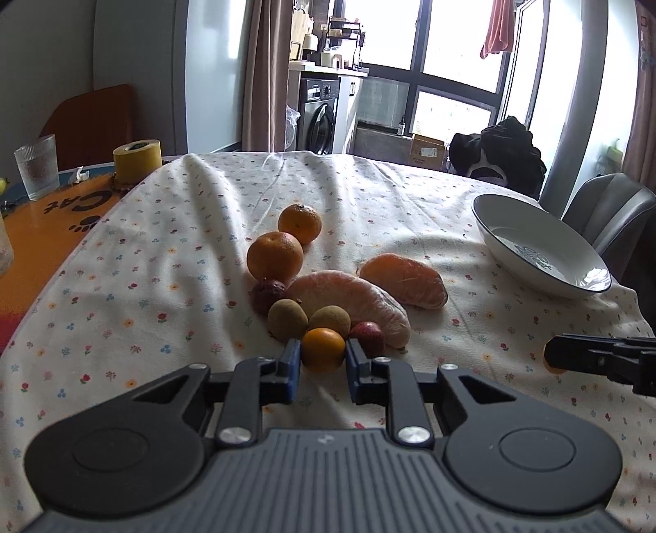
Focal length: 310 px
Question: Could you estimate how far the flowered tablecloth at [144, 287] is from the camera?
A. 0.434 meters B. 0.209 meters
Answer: B. 0.209 meters

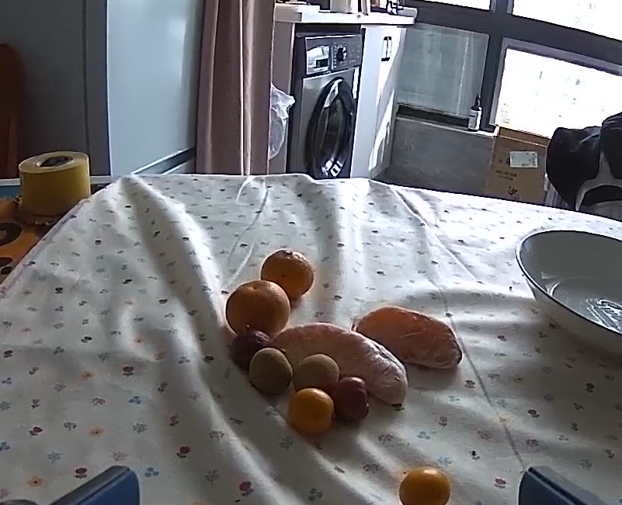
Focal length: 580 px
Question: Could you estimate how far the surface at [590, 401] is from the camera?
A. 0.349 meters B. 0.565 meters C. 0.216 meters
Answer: A. 0.349 meters

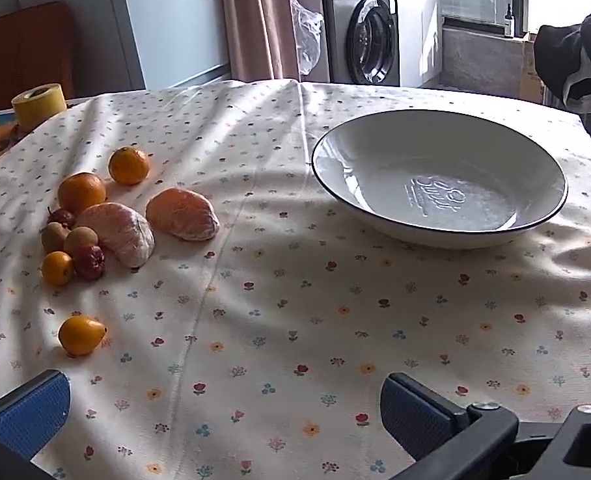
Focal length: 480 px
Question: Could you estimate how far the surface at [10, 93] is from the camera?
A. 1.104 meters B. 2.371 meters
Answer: A. 1.104 meters

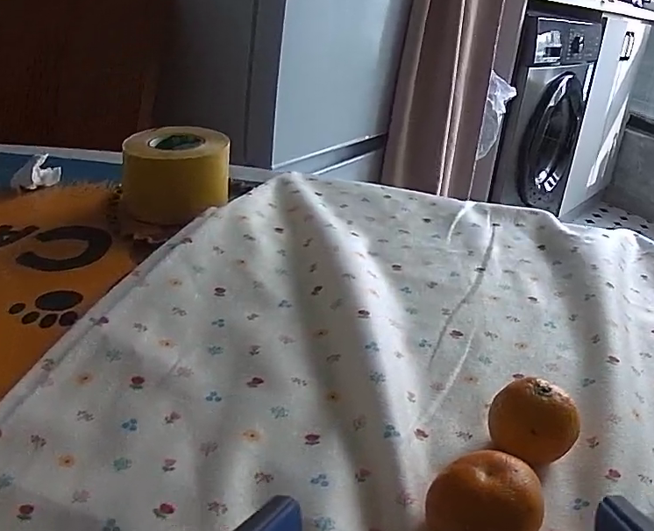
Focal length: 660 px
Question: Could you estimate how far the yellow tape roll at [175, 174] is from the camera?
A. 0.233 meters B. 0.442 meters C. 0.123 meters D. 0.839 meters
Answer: B. 0.442 meters

